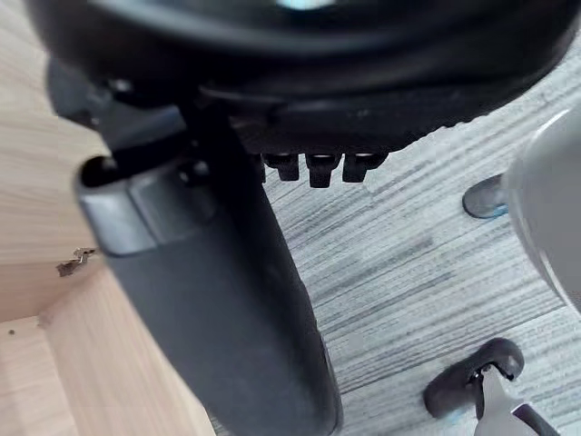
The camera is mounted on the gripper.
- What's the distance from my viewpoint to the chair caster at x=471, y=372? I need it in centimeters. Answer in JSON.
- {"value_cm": 46.6}
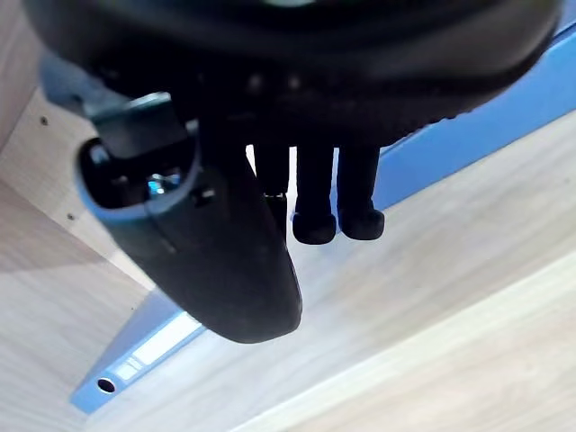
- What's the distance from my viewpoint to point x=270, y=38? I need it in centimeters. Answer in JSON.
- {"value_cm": 4.1}
